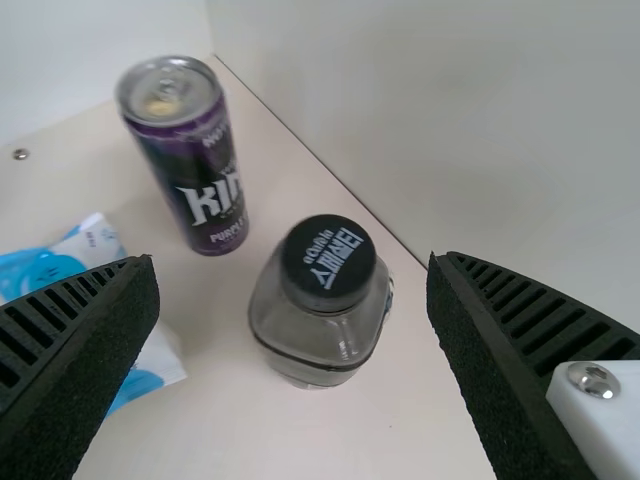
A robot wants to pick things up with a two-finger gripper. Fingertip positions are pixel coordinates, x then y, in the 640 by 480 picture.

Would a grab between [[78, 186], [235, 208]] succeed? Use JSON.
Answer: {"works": false, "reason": "misses"}

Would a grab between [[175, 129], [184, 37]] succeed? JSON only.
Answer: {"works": false, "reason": "finger_hits_object"}

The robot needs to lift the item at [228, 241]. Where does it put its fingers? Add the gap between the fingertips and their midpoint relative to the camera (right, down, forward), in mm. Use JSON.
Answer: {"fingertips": [[113, 147], [245, 113]], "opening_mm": 79, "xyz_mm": [-83, -66, 233]}

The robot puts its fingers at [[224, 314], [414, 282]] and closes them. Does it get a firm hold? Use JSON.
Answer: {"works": true}

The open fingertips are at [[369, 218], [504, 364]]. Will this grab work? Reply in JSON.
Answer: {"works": false, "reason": "misses"}

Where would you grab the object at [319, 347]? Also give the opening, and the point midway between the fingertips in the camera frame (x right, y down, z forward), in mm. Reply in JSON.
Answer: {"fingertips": [[233, 287], [410, 315]], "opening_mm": 80, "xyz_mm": [0, 28, 176]}

